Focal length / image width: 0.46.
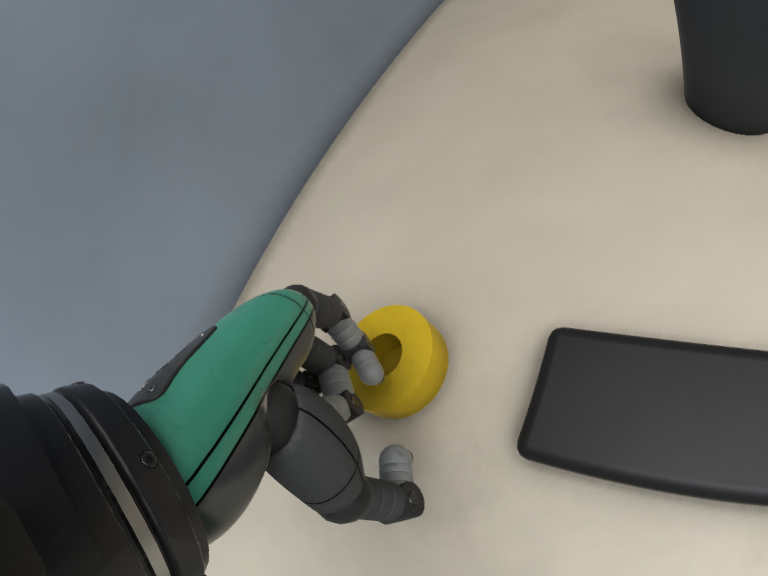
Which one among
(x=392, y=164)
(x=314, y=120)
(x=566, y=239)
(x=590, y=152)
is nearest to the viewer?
(x=566, y=239)

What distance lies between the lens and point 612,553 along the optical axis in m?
0.10

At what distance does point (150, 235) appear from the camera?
326mm

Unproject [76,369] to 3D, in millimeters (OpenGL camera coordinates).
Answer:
(-320, -85, -267)

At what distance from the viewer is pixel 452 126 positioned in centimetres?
34.4

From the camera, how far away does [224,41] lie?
0.35m

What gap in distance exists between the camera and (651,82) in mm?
217

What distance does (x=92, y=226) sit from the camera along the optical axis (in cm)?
27.5

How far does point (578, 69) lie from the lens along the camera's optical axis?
280mm

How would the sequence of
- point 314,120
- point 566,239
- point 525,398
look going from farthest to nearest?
point 314,120 → point 566,239 → point 525,398

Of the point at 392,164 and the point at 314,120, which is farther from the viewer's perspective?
the point at 314,120

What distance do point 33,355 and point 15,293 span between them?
65 mm

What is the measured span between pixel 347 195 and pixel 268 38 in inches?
10.73

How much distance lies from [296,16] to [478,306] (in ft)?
1.66

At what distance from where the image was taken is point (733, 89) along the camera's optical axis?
128 millimetres

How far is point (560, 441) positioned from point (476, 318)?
9.7 cm

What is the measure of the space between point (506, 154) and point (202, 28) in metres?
0.40

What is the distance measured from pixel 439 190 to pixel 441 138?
0.08 meters

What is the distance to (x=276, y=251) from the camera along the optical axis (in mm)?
418

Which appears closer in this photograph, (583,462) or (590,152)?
(583,462)

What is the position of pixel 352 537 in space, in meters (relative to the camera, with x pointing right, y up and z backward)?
(-0.019, -0.152, -0.180)

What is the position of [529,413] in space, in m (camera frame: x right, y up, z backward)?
(0.069, -0.060, -0.153)

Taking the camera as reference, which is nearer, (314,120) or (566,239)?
(566,239)
